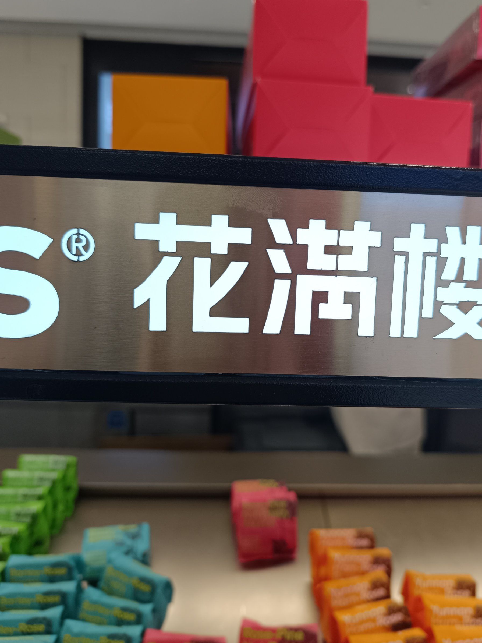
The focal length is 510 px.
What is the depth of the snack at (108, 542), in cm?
68.8
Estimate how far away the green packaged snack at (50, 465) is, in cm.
78.9
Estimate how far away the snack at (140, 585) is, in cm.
58.4
